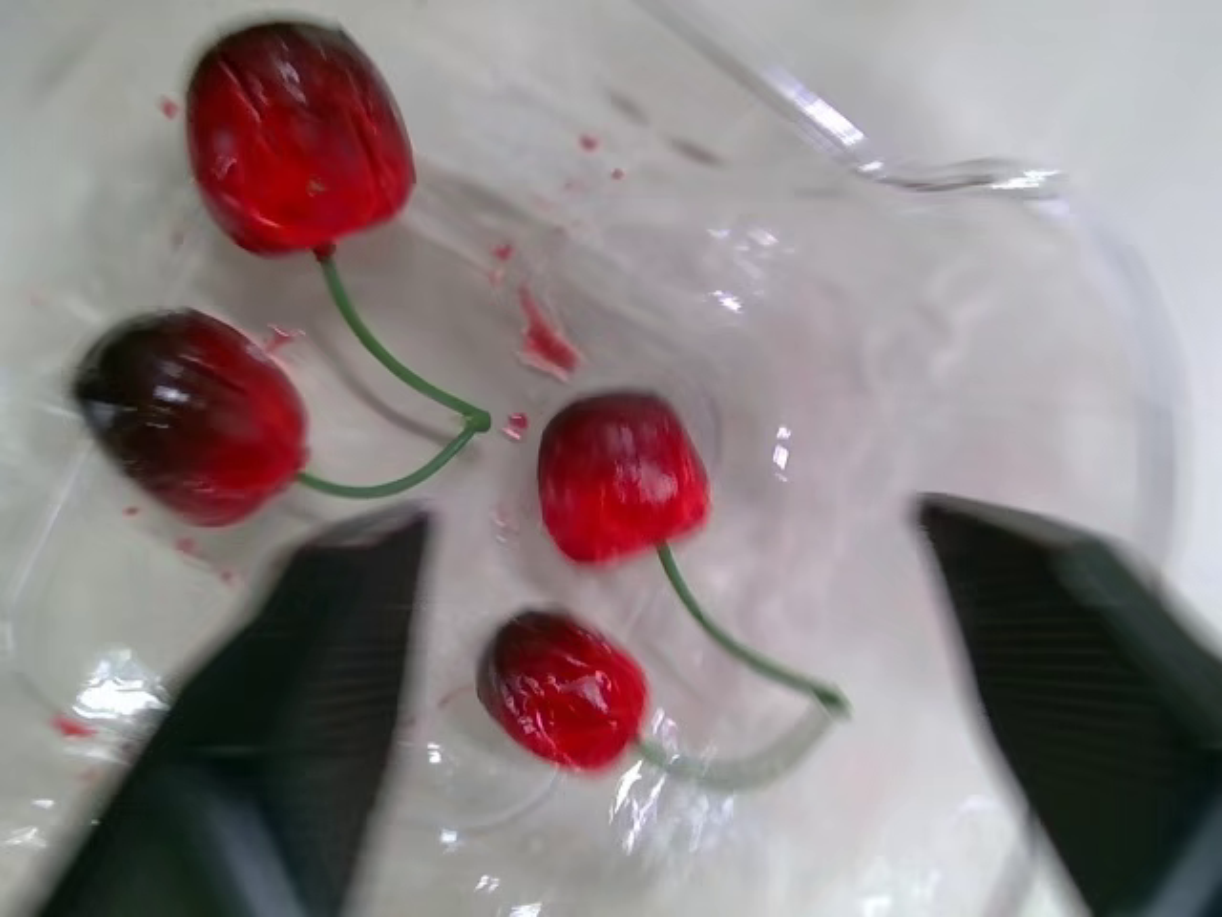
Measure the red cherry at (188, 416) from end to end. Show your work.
Real span ≈ 2.5 cm
Edge pixels: (130, 476), (258, 347)
Apparent span = sqrt((258 - 130)^2 + (476 - 347)^2) = 182 px
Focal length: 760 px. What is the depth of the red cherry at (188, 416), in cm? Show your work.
Depth = focal length * real span / apparent span = 760 * 2.5 / 182 = 10.4 cm
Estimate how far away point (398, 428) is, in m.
0.127
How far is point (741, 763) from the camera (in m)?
0.149
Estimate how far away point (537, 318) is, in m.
0.132
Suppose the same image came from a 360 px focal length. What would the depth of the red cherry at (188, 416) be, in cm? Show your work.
Depth = focal length * real span / apparent span = 360 * 2.5 / 182 = 4.9 cm
